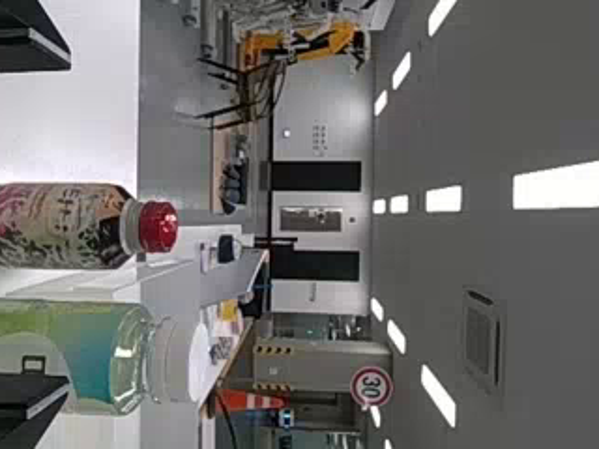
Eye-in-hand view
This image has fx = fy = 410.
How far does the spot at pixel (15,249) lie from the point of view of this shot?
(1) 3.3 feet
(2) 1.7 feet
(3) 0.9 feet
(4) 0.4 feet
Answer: 3
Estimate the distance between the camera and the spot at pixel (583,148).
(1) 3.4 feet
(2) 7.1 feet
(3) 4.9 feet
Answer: 2
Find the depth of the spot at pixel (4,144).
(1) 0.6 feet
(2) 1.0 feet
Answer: 2
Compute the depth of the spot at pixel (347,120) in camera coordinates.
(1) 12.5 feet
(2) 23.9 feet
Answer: 2
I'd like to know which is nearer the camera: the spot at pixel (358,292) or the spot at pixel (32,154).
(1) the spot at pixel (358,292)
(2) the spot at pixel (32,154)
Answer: 2
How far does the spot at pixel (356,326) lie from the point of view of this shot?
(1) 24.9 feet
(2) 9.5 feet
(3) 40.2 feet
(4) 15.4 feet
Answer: 1
